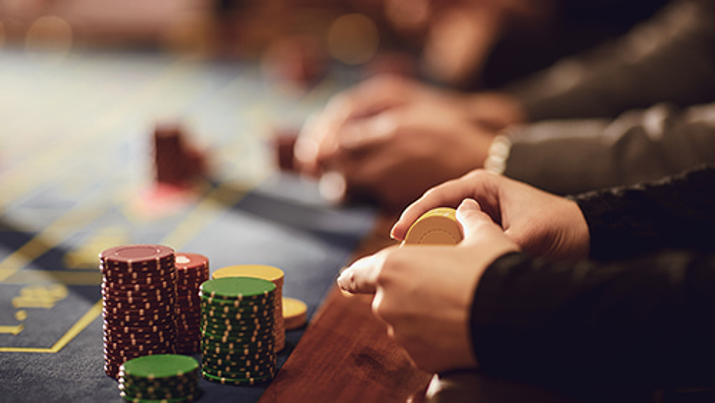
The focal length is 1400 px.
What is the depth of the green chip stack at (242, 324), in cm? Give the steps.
Edges: (237, 277), (237, 384)
Actual size ≈ 5.7 cm
Size in the image = 384 - 277 = 107 px
Depth = focal length * actual size / size in the image = 1400 * 5.7 / 107 = 74.6 cm
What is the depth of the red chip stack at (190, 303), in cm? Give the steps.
Edges: (191, 252), (191, 354)
Actual size ≈ 5.7 cm
Size in the image = 354 - 252 = 102 px
Depth = focal length * actual size / size in the image = 1400 * 5.7 / 102 = 78.2 cm
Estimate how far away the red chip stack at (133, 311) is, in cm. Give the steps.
Edges: (110, 248), (116, 378)
Actual size ≈ 7.0 cm
Size in the image = sqrt((116 - 110)^2 + (378 - 248)^2) = 130 px
Depth = focal length * actual size / size in the image = 1400 * 7.0 / 130 = 75.4 cm
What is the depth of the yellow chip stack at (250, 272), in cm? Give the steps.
Edges: (216, 269), (283, 348)
Actual size ≈ 5.9 cm
Size in the image = sqrt((283 - 216)^2 + (348 - 269)^2) = 104 px
Depth = focal length * actual size / size in the image = 1400 * 5.9 / 104 = 79.4 cm
